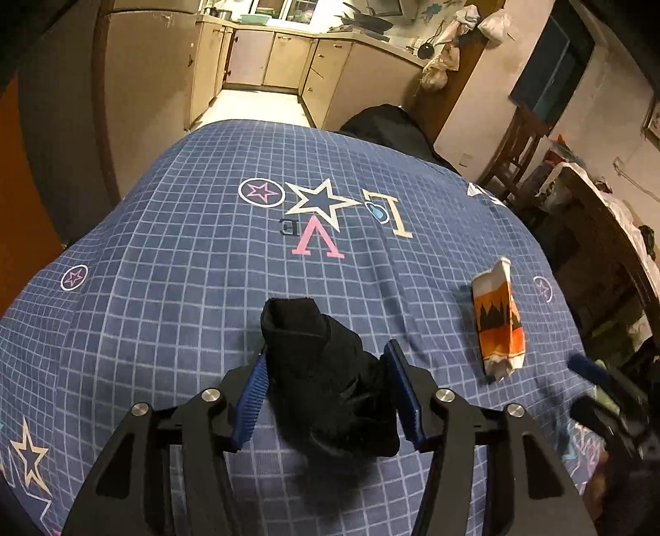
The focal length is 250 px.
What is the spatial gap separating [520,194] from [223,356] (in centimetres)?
168.5

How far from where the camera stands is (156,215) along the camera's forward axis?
5.89 inches

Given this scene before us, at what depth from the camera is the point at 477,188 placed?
37.0cm

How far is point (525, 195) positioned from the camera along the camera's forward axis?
3.742 ft

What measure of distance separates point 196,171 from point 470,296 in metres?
0.266

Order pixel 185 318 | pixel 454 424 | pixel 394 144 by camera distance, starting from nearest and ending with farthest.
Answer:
pixel 454 424
pixel 185 318
pixel 394 144

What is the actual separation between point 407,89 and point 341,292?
1.581 metres

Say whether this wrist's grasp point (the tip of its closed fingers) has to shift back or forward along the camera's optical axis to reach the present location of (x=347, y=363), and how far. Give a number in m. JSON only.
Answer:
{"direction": "back", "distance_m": 0.031}

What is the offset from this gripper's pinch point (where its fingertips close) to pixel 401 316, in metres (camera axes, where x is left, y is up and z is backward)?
(-0.047, 0.012, -0.031)

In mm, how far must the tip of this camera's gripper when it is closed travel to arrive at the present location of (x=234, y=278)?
67

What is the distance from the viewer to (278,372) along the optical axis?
10.3 cm

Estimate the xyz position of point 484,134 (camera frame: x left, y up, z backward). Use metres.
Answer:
(-0.963, 0.916, -1.155)

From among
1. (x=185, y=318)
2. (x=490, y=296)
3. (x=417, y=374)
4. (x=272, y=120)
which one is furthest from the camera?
(x=272, y=120)

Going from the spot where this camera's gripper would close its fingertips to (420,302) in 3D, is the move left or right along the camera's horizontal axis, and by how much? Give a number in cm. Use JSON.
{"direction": "right", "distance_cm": 6.5}

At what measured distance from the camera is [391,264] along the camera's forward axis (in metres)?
0.187

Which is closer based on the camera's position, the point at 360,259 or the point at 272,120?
the point at 360,259

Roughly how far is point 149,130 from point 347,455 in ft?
3.039

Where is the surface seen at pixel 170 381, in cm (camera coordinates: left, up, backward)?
(7.7, -4.8, -9.8)

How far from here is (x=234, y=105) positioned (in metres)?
1.652

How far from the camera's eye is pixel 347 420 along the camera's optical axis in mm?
92

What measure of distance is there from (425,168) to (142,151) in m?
0.796

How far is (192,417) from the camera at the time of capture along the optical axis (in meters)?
0.061

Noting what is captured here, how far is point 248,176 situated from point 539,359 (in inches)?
13.09

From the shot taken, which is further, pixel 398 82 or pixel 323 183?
pixel 398 82

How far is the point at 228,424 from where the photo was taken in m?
0.065

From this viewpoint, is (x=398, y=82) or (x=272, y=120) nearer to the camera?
(x=398, y=82)

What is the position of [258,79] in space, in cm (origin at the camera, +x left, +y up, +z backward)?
(74.5, 213.4, -196.0)
